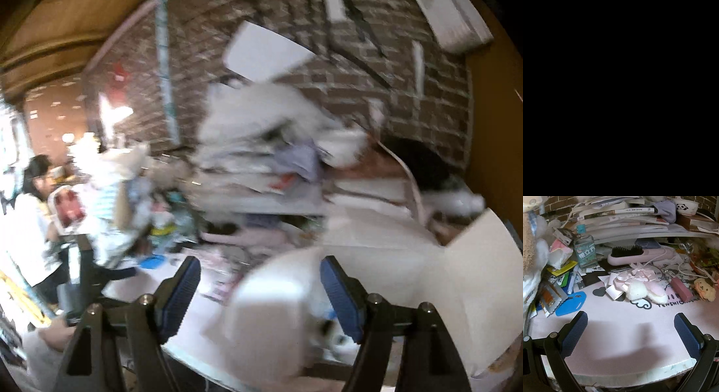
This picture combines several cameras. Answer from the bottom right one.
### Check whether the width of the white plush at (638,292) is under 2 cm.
No.

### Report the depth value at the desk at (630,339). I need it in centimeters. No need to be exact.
14 cm.

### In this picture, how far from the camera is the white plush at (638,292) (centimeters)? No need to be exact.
18 cm.

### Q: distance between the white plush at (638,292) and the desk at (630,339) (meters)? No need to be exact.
0.08 m.

